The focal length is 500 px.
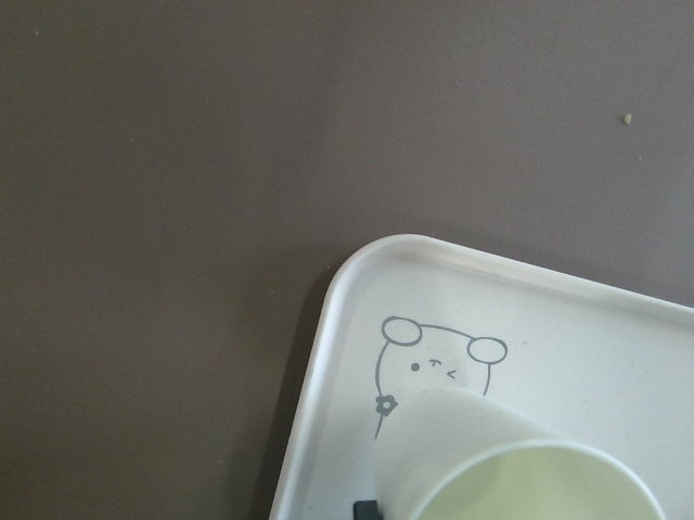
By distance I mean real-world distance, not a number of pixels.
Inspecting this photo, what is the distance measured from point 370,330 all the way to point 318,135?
8.4 cm

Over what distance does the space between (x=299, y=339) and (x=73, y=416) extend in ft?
0.31

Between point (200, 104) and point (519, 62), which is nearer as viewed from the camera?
point (200, 104)

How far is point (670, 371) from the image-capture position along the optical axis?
249 mm

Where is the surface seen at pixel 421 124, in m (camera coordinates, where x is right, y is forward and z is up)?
(0.031, 0.214, 0.059)

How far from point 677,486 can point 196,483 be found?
0.24 m

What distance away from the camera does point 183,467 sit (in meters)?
0.21

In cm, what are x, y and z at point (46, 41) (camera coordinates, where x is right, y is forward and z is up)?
(-11.1, 18.4, 8.1)

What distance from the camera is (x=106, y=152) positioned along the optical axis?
0.19 meters

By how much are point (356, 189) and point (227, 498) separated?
14.1 centimetres

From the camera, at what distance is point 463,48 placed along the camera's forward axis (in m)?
0.21

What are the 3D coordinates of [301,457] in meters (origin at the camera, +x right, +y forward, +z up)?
(-0.019, 0.212, -0.082)

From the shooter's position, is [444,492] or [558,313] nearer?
[444,492]

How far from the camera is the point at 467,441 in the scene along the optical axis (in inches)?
7.61

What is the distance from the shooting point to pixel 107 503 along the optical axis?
0.20 meters

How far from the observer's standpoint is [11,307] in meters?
0.19

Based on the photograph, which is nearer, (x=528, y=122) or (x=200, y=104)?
(x=200, y=104)

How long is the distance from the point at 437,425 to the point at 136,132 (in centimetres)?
16.6

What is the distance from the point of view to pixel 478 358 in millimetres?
227

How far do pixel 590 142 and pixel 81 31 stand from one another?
0.22m

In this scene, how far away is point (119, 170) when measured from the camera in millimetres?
193
